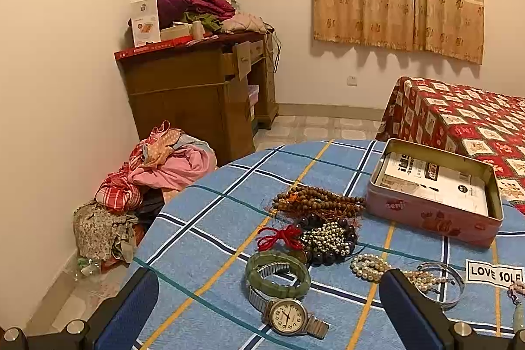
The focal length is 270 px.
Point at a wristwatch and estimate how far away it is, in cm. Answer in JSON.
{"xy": [283, 312], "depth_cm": 23.0}
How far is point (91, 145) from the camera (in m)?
1.034
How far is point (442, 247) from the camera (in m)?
0.282
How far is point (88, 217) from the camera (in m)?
0.961
